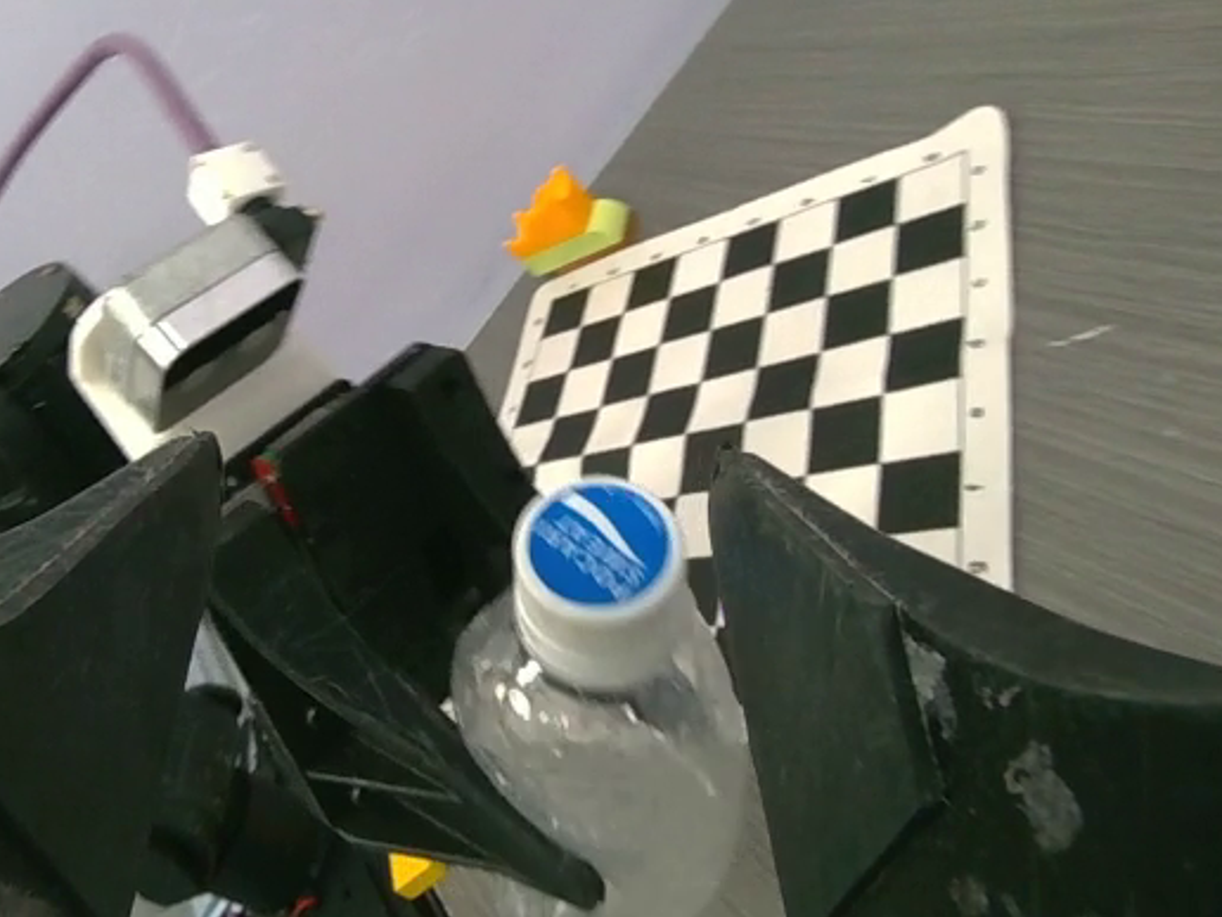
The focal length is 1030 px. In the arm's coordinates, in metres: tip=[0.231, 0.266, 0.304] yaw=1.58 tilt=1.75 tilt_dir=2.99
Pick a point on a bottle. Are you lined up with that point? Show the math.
Bottle: at (595, 704)
Going straight down, the gripper lands at: (642, 617)
Error right in the image ≈ -0.028 m
Error up in the image ≈ 0.008 m (as if seen from straight overhead; perspective puts the point's pixel below the landing spot)
Image right, in the arm's axes = (cos(yaw), sin(yaw)) = (cos(1.58), sin(1.58)) = (-0.009, 1.000)
Image up, in the arm's axes = (-sin(yaw), cos(yaw)) = (-1.000, -0.009)
Move = error right · image right + error up · image up = -0.028 · (-0.009, 1.000) + 0.008 · (-1.000, -0.009) = (-0.008, -0.028) m
Goal = tip + move = (0.231, 0.266) + (-0.008, -0.028) = (0.223, 0.238) m
Length of the move = √((-0.008)² + (-0.028)²) = 0.029 m
Lined up (within 0.02 m)? 0.029 ≥ 0.02, so no
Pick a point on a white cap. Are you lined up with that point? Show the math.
White cap: at (595, 529)
Going straight down, the gripper lands at: (642, 617)
Error right in the image ≈ -0.002 m
Error up in the image ≈ 0.015 m
Image right, in the arm's axes = (cos(yaw), sin(yaw)) = (cos(1.58), sin(1.58)) = (-0.009, 1.000)
Image up, in the arm's axes = (-sin(yaw), cos(yaw)) = (-1.000, -0.009)
Move = error right · image right + error up · image up = -0.002 · (-0.009, 1.000) + 0.015 · (-1.000, -0.009) = (-0.015, -0.002) m
Goal = tip + move = (0.231, 0.266) + (-0.015, -0.002) = (0.216, 0.264) m
Length of the move = √((-0.015)² + (-0.002)²) = 0.015 m
Lined up (within 0.02 m)? 0.015 < 0.02, so yes
